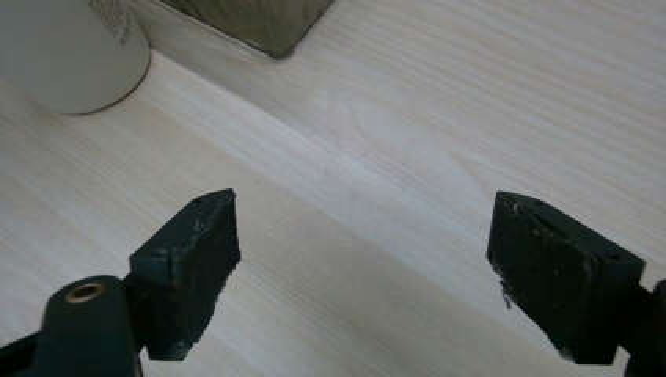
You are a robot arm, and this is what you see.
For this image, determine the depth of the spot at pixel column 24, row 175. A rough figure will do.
About 20 cm.
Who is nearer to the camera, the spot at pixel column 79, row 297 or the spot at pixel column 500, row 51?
The spot at pixel column 79, row 297.
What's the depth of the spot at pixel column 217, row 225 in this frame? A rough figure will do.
About 8 cm.
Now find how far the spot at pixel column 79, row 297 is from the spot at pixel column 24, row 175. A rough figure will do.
About 19 cm.
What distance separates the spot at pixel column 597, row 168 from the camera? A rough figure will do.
About 19 cm.
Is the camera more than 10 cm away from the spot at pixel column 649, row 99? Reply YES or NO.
YES.
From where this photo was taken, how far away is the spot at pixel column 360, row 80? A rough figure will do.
About 22 cm.
